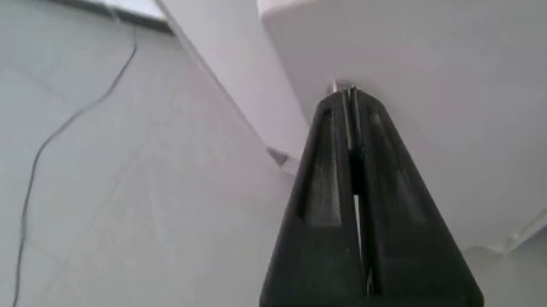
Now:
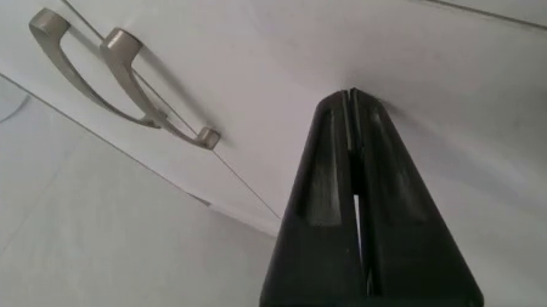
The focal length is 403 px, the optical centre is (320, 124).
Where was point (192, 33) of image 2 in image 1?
out of view
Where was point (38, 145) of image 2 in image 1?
[126, 121]
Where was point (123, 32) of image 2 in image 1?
out of view
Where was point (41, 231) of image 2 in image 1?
[132, 193]
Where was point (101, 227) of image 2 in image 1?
[184, 189]
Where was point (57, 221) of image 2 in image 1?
[146, 184]
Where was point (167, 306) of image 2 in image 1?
[246, 255]
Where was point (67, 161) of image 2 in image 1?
[152, 134]
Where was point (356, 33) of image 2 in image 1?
out of view
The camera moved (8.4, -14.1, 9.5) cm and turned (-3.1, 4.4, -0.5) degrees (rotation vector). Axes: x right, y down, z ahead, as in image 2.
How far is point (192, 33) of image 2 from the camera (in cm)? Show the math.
Match in image 1: out of view, so can't triangulate
Depth ≈ 16.2 cm
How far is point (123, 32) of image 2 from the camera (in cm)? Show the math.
Match in image 1: out of view, so can't triangulate
Depth ≈ 18.3 cm
